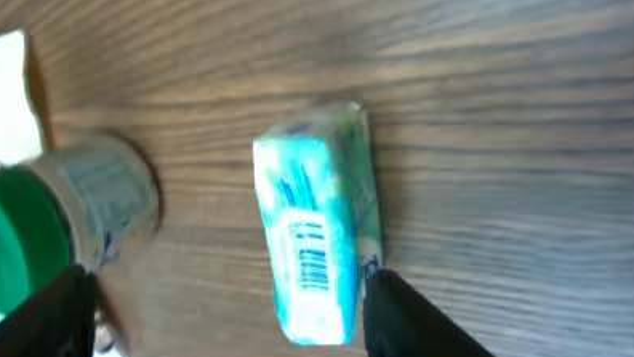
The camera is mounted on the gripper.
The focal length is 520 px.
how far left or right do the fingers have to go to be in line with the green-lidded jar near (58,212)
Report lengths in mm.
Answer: About 85 mm left, I think.
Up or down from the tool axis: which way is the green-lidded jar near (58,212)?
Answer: Move down.
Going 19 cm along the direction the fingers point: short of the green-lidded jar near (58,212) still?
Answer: No
